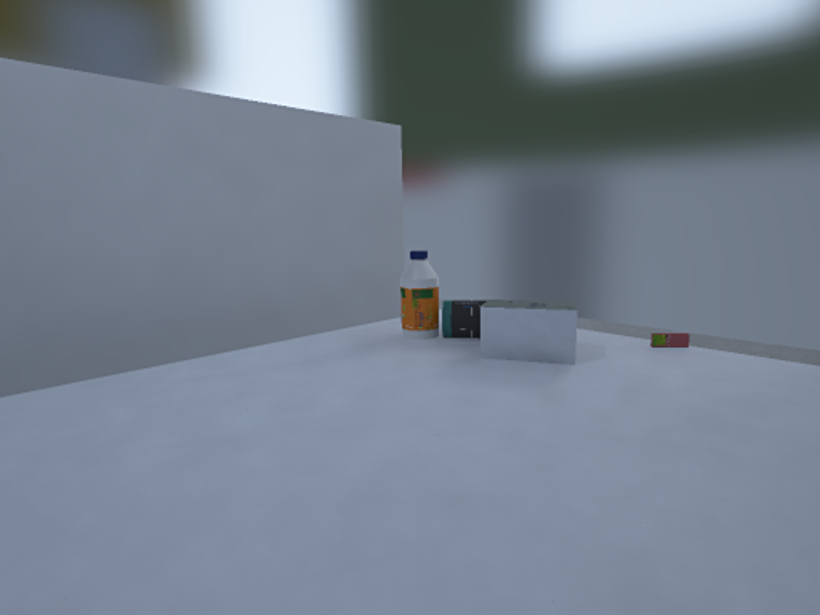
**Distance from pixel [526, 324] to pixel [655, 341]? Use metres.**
0.225

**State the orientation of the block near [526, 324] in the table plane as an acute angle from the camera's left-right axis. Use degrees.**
20

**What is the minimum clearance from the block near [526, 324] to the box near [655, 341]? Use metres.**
0.125

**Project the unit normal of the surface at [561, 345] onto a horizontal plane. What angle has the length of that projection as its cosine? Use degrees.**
0

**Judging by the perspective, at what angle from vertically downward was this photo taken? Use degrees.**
80

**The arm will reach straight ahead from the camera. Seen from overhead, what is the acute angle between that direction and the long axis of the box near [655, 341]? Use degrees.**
84

